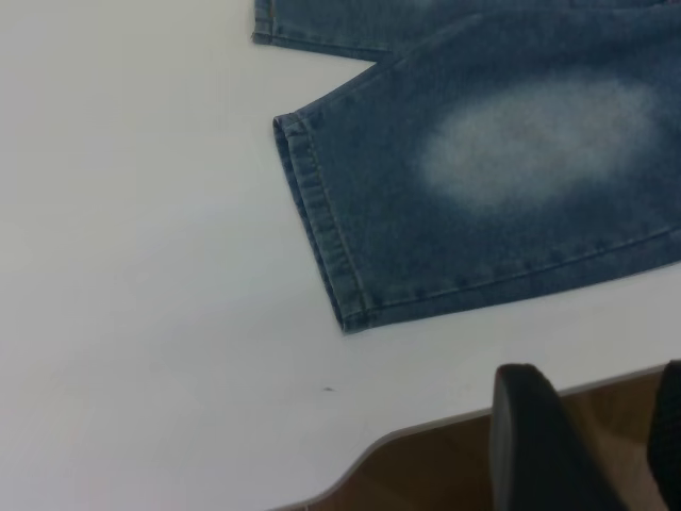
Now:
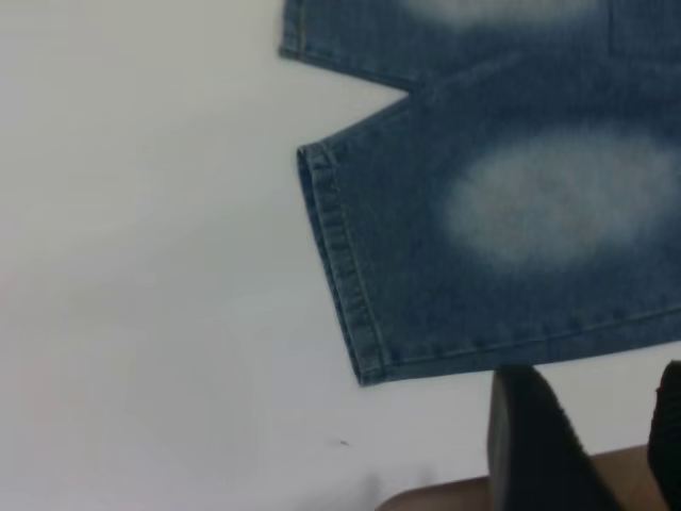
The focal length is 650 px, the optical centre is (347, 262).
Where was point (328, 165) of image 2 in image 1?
[304, 132]
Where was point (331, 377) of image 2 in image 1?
[314, 327]
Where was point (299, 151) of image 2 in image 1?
[275, 121]
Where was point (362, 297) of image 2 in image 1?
[342, 249]
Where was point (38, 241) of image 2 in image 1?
[24, 225]
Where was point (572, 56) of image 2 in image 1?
[534, 12]
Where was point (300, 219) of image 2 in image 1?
[278, 184]
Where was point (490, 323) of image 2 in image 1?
[471, 263]
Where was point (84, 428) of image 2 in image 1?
[67, 395]
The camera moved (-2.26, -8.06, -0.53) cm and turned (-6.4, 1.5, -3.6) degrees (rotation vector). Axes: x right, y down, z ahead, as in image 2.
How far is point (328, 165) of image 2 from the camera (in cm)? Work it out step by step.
In image 1: (304, 132)
Lens distortion: small
Corrected for the turn = (304, 132) rotated by (6.4, -1.5, 3.6) degrees = (296, 51)
Disparity in y = 51 - 165 = -114 px
Pixels from centre = 51 - 262 = -211 px
Depth = (focal length * move down - pixels from centre * move ahead) / disparity = (650 * (-8.06) - (-211) * (-0.53)) / (-114) = (-5239 - 111.83) / (-114) = -5350.83 / (-114) = 46.9 cm
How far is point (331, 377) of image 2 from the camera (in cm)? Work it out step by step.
In image 1: (314, 327)
Lens distortion: small
Corrected for the turn = (314, 327) rotated by (6.4, -1.5, 3.6) degrees = (295, 252)
Disparity in y = 252 - 377 = -125 px
Pixels from centre = 252 - 262 = -10 px
Depth = (focal length * move down - pixels from centre * move ahead) / disparity = (650 * (-8.06) - (-10) * (-0.53)) / (-125) = (-5239 - 5.3) / (-125) = -5244.3 / (-125) = 42.0 cm
